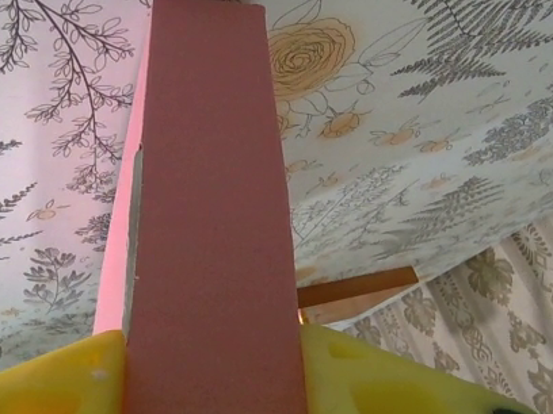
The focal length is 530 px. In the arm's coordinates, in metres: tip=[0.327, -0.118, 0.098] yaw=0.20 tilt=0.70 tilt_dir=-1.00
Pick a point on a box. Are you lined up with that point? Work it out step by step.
Box: pixel (206, 238)
Spot straight below the gripper: (108, 11)
Gap right in the image ≈ 0.004 m
Gap up in the image ≈ 0.014 m (measured parallel to the ground, though from here the point appears below the landing spot)
Image right, in the arm's axes = (cos(yaw), sin(yaw)) = (cos(0.20), sin(0.20)) = (0.980, 0.199)
Image up, in the arm's axes = (-sin(yaw), cos(yaw)) = (-0.199, 0.980)
Move = gap right × image right + gap up × image up = 0.004 × (0.980, 0.199) + 0.014 × (-0.199, 0.980) = (0.001, 0.015) m
Target = tip + move = (0.327, -0.118) + (0.001, 0.015) = (0.328, -0.103) m
Length of the move = √(0.001² + 0.015²) = 0.015 m
Lined up (within 0.02 m)? 0.015 < 0.02, so yes
